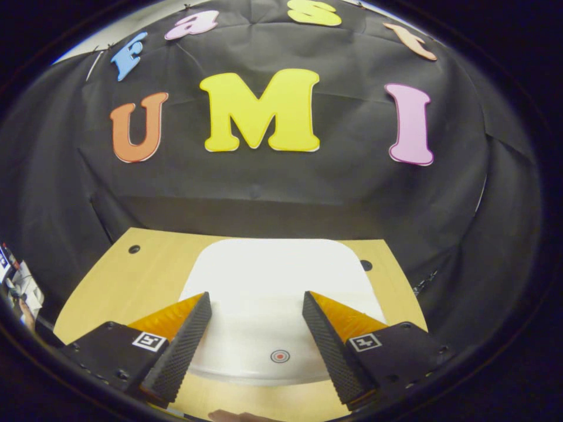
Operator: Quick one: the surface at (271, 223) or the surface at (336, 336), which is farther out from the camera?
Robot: the surface at (271, 223)
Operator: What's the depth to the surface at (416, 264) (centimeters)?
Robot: 69.1 centimeters
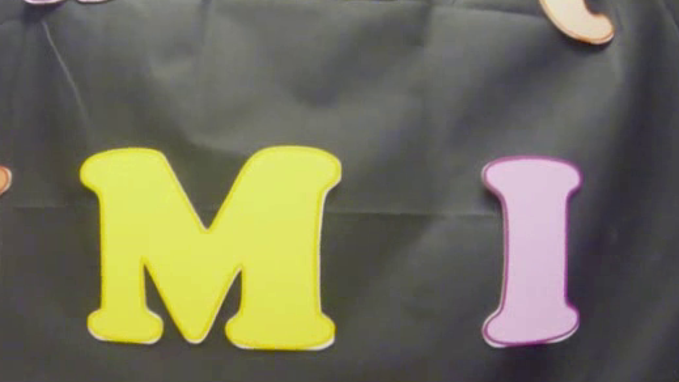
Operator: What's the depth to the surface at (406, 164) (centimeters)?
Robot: 56.3 centimeters
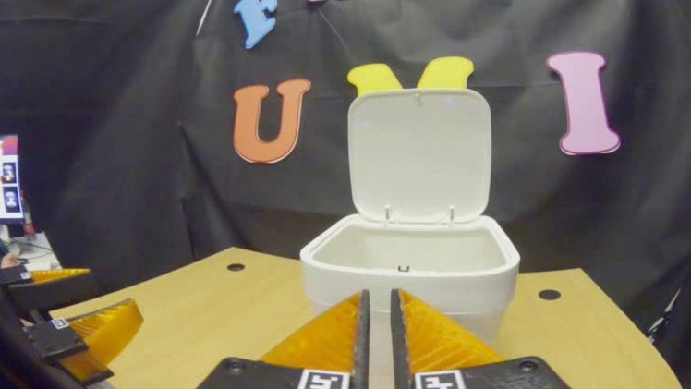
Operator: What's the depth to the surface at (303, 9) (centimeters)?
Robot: 83.1 centimeters
